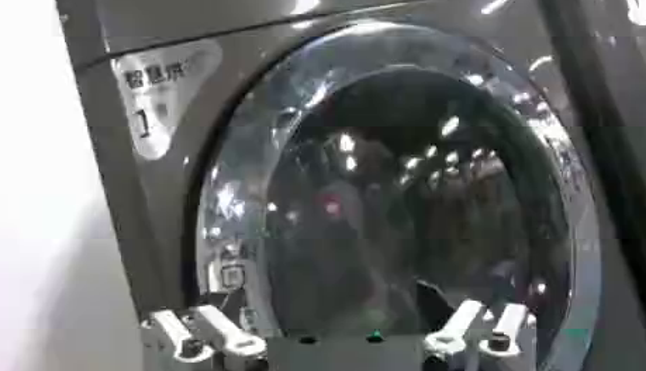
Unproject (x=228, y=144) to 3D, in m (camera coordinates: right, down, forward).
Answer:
(-0.105, -0.046, 0.516)

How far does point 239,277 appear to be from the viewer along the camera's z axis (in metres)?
0.490

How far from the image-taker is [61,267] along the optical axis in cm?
110.0

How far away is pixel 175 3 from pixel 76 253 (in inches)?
32.09

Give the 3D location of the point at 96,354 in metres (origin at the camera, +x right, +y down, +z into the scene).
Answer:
(-0.541, 0.404, 1.089)

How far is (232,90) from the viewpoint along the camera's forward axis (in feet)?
1.762

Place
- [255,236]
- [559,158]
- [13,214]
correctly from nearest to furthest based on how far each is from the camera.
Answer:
[255,236] → [559,158] → [13,214]

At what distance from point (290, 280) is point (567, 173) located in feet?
1.340

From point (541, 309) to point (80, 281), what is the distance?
1.005m

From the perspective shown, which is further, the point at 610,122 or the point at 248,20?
the point at 610,122

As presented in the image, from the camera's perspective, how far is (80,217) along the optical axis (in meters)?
1.134

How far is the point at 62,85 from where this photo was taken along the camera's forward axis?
117.7cm

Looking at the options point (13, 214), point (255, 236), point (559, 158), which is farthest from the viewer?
point (13, 214)

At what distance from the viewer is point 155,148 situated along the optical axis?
51.2 centimetres

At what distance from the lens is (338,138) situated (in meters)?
0.606

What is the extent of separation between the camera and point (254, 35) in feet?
1.812

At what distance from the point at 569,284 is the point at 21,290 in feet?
3.709

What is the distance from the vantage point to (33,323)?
105.9 centimetres

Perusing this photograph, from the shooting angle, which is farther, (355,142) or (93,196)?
(93,196)

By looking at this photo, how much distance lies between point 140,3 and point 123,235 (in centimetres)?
26.5

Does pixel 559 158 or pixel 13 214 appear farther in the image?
pixel 13 214

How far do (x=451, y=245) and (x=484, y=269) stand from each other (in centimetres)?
6.0

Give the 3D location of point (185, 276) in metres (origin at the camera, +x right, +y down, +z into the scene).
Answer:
(-0.152, 0.100, 0.506)
